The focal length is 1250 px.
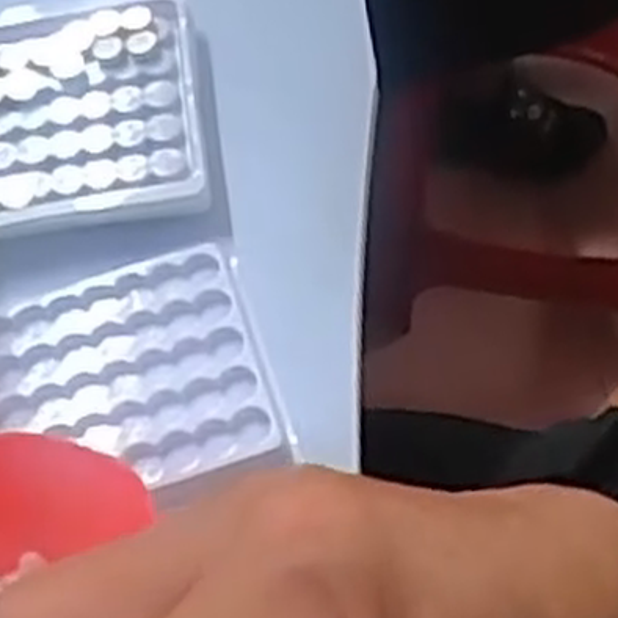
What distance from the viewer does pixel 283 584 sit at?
0.205 m

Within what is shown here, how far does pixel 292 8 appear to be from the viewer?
1.759 ft

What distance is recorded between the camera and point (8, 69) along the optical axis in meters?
0.456

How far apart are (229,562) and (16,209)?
24.5cm

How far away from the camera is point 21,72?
45.5 cm

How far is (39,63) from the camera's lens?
45.8 cm

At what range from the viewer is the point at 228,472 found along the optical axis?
1.256 ft

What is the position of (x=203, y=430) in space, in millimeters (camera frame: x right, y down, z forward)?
(-32, 38, 391)

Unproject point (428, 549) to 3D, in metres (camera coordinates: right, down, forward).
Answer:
(0.021, 0.041, 0.213)

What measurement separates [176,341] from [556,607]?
0.698 feet

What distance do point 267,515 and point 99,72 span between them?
0.279 metres

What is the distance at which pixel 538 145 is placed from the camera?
4.364 feet

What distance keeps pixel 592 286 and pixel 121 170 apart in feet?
2.379

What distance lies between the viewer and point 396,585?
0.208m

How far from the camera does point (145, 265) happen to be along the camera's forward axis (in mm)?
421

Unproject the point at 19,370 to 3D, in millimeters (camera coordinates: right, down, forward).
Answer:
(-93, 20, 410)
